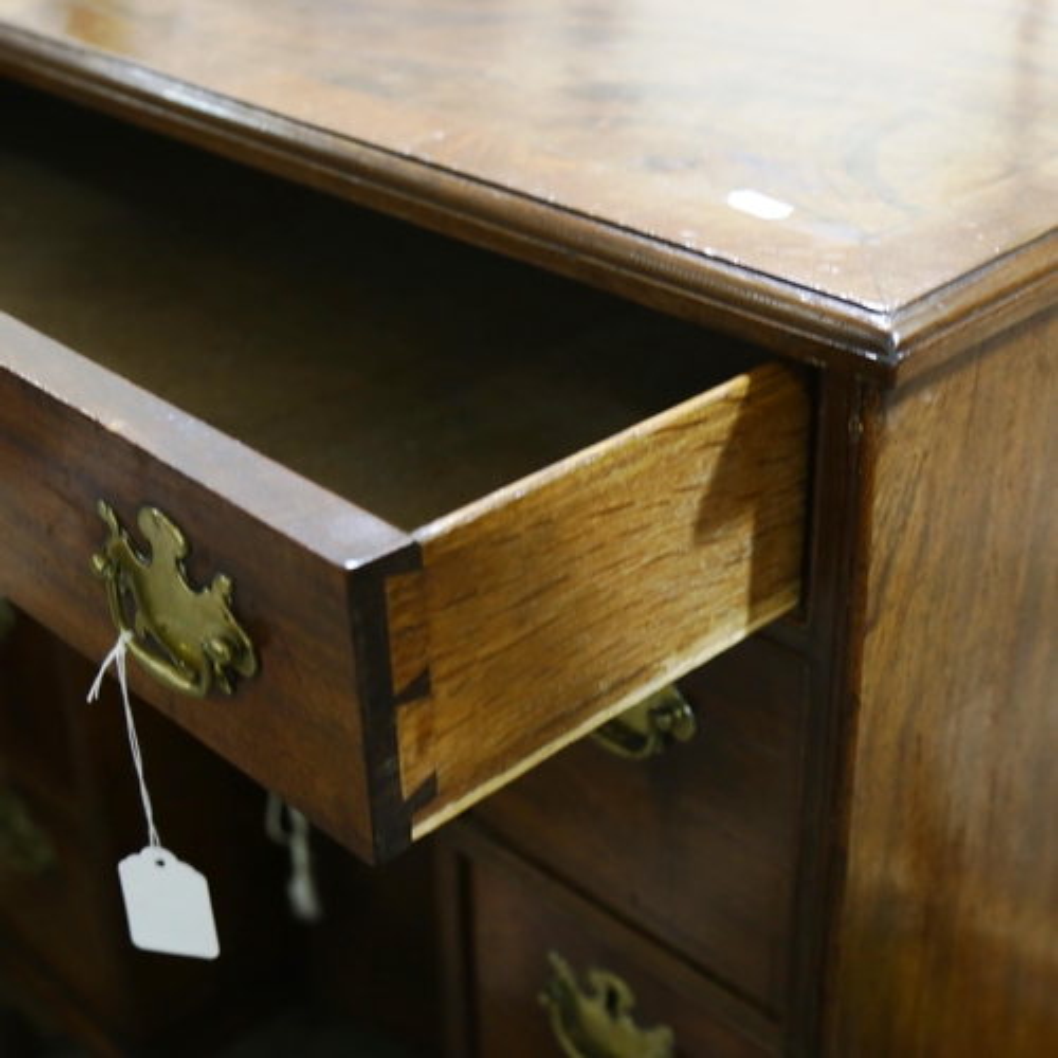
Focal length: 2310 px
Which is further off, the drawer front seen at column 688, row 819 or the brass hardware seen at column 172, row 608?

The drawer front

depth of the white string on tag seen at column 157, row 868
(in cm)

Roughly 82.9 centimetres

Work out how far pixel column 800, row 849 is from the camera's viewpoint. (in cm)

Roughly 85.2 centimetres

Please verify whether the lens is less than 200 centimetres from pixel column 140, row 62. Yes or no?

Yes

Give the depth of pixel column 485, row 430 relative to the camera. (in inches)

Roughly 33.5 inches

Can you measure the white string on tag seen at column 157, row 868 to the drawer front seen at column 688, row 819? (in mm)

Roughly 207 millimetres

